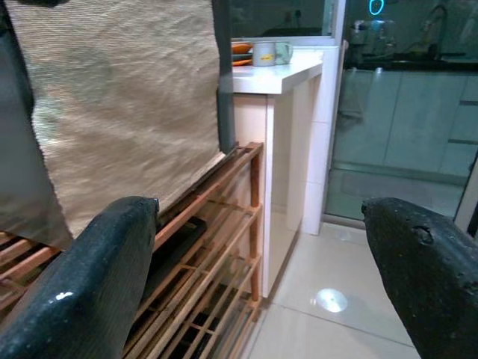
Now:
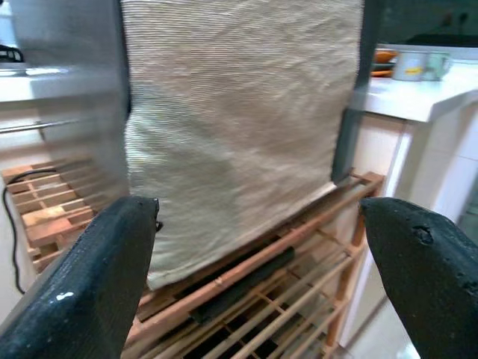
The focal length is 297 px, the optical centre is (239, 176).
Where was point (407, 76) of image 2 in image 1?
[263, 62]
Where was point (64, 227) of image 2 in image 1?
out of view
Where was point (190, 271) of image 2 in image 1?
hidden
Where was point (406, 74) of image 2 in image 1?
[262, 61]
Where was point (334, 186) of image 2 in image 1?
[224, 155]
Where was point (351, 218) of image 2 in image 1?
[247, 184]
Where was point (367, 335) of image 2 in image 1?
[283, 282]
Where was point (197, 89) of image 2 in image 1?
[92, 79]
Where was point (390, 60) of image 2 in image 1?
[249, 51]
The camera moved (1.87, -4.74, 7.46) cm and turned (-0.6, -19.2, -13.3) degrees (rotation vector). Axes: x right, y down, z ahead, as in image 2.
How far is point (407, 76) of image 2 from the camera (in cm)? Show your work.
Same point in image 1: (263, 62)
Lens distortion: small
Corrected for the turn = (263, 62) rotated by (0.6, 19.2, 13.3) degrees = (400, 68)
Shift in y = 68 − 76 = -8 px, too small to triangulate
Depth ≈ 82.8 cm
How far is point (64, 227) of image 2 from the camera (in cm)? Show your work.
Same point in image 1: out of view, so can't triangulate
Depth ≈ 40.8 cm
